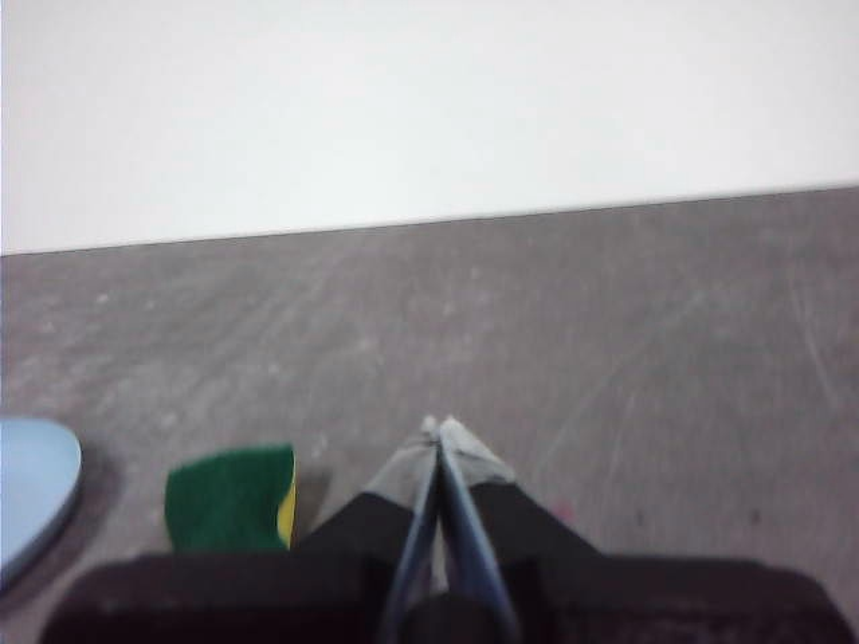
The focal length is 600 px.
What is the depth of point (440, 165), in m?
0.762
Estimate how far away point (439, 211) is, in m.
0.789
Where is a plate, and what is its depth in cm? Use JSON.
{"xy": [30, 499], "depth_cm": 37.0}
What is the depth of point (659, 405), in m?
0.376
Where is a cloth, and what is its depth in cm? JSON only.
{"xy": [231, 499], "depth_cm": 29.8}
